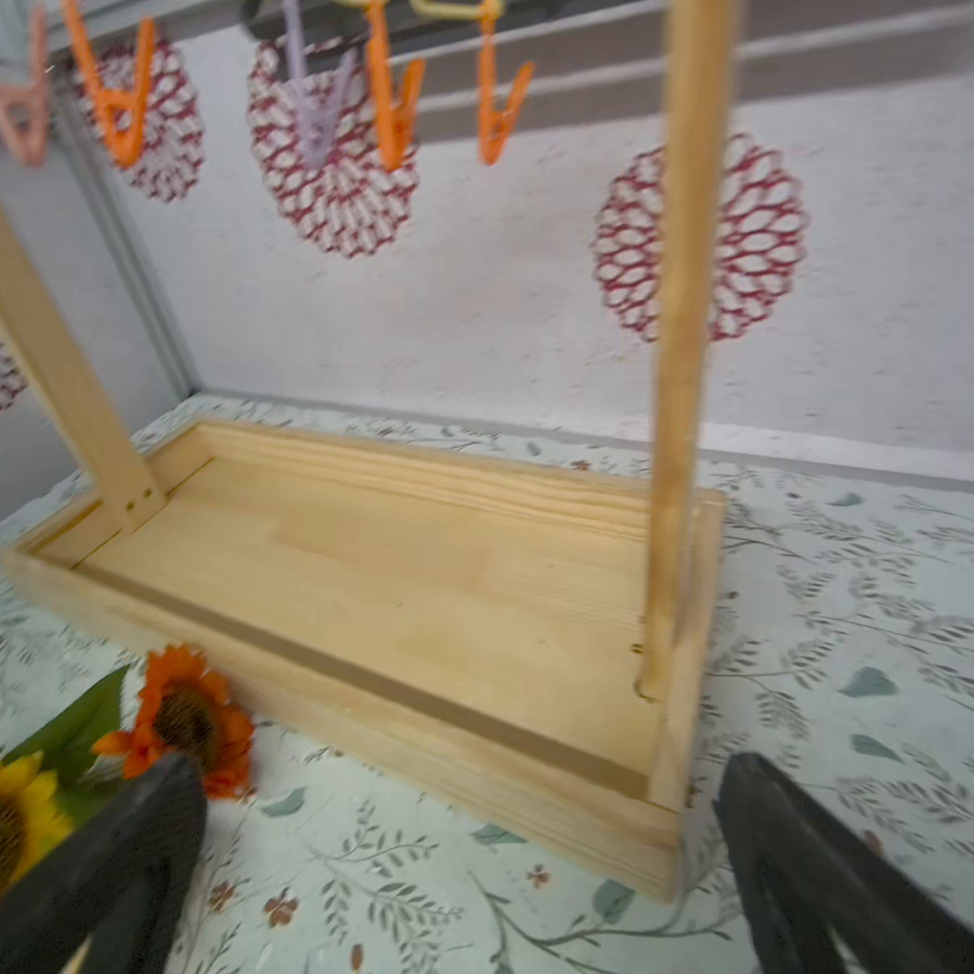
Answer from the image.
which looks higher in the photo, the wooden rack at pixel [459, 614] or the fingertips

In the photo, the wooden rack at pixel [459, 614] appears higher than the fingertips.

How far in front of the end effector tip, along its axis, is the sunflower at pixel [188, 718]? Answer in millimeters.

Looks like 161 mm.

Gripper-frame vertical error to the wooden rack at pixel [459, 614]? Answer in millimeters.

It's 184 mm down.

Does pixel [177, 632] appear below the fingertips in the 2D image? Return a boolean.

False.

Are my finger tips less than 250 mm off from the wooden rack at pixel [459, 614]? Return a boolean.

False

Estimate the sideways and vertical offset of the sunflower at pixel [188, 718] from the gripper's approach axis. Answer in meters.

Go 0.160 m to the left and 0.170 m down.

